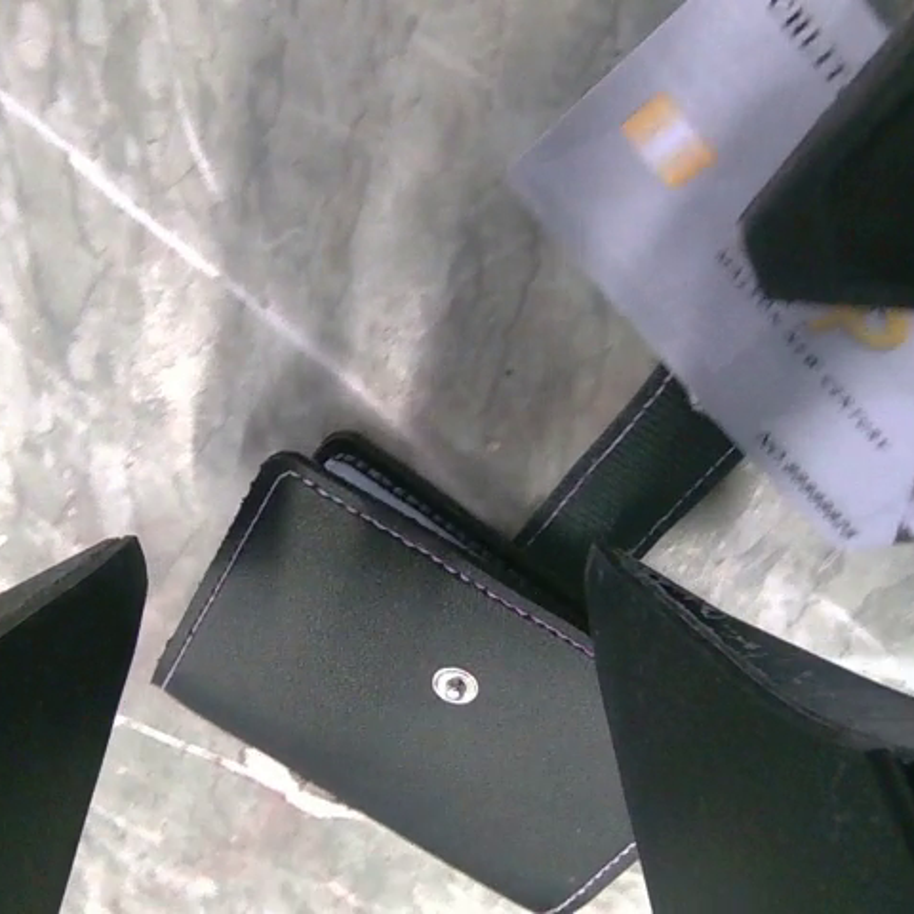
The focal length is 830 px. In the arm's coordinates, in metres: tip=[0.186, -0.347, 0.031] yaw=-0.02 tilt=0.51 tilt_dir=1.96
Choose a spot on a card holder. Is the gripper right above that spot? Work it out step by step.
Card holder: at (360, 652)
Spot straight below the gripper: (362, 558)
Gap right in the picture ≈ -0.002 m
Gap up in the picture ≈ -0.022 m
Picture right, in the arm's axes = (cos(yaw), sin(yaw)) = (cos(-0.02), sin(-0.02)) = (1.000, -0.020)
Picture up, in the arm's axes = (-sin(yaw), cos(yaw)) = (0.020, 1.000)
Move = gap right * picture right + gap up * picture up = -0.002 * (1.000, -0.020) + (-0.022) * (0.020, 1.000) = (-0.002, -0.022) m
Target = tip + move = (0.186, -0.347) + (-0.002, -0.022) = (0.184, -0.369) m
Distance to move = sqrt((-0.002)^2 + (-0.022)^2) = 0.022 m
Lined up (within 0.02 m)? 0.022 >= 0.02, so no
